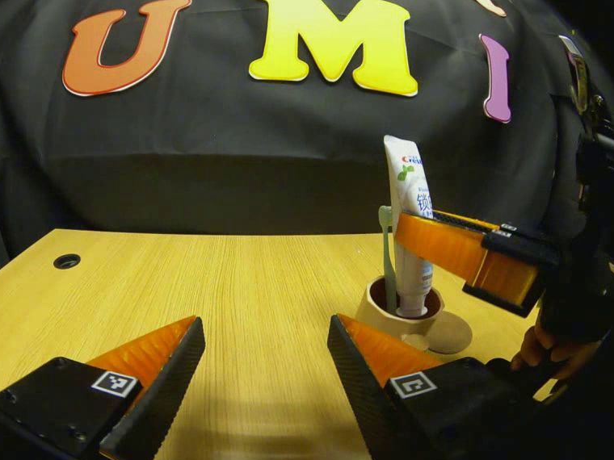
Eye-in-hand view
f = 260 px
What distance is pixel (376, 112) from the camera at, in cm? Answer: 48.3
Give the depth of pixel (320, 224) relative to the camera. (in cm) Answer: 59.2
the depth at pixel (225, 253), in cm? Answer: 47.3
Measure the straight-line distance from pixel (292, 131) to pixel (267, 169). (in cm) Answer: 10.4
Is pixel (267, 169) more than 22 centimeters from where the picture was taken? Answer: Yes
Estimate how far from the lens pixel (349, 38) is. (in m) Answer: 0.412
